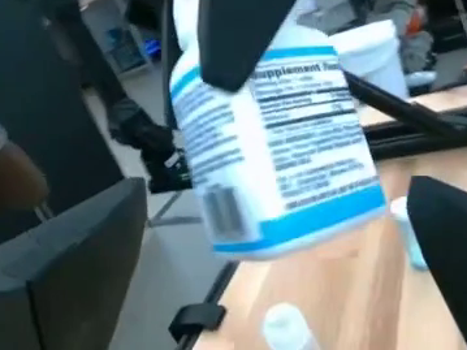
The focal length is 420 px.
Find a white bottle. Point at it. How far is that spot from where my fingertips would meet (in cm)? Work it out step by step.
Where the fingertips would meet: pixel (276, 192), depth ≈ 10.9 cm
White bottle: pixel (288, 188), depth ≈ 10.7 cm
Forward = object depth - fingertip depth = 10.7 - 10.9 = -0.2 cm
Right of the fingertips ≈ 0.3 cm
Down from the fingertips ≈ -0.1 cm
Straight-line distance = √(forward² + right² + down²) = √((-0.2)² + 0.3² + (-0.1)²) = 0.4 cm
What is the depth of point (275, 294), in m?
0.412
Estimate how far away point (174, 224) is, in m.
2.512
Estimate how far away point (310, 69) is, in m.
0.117
